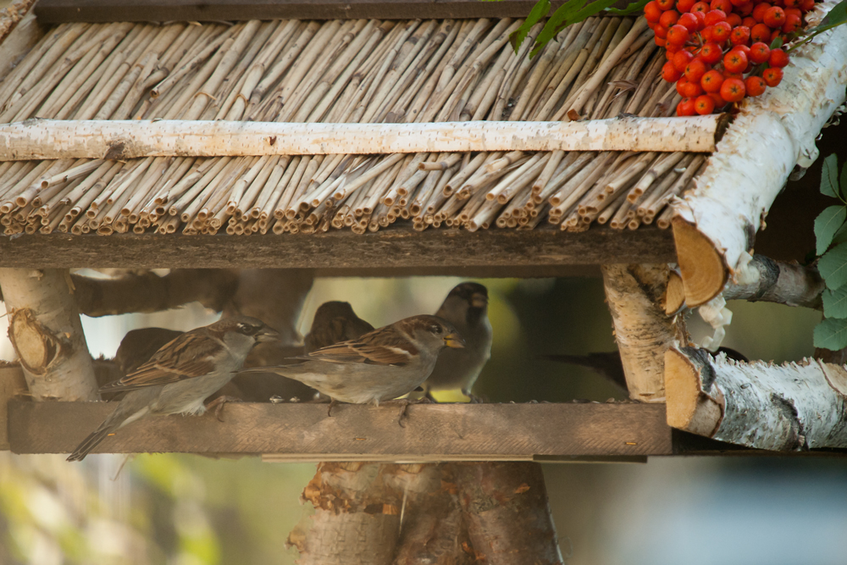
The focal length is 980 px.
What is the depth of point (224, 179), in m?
0.60
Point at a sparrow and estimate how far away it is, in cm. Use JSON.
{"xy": [374, 361], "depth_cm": 65.2}
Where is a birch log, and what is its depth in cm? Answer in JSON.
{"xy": [640, 325], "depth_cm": 61.0}
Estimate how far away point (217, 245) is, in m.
0.58
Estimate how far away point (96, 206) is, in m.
0.59
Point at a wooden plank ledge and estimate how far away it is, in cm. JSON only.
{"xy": [359, 430], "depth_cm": 63.9}
